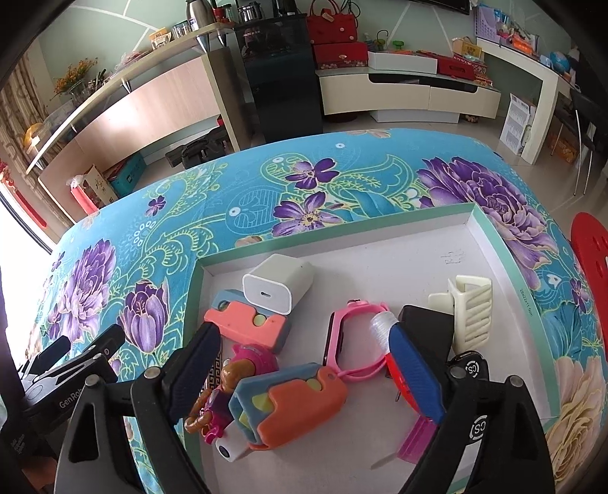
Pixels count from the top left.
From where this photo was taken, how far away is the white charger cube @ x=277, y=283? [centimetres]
~16.2 centimetres
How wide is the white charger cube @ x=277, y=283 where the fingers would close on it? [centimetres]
~4.7 centimetres
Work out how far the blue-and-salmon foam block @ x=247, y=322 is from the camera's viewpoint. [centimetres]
~17.4 centimetres
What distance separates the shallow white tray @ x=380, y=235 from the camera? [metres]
~0.212 metres
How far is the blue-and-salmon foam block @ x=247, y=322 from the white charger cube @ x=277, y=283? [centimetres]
~4.3 centimetres
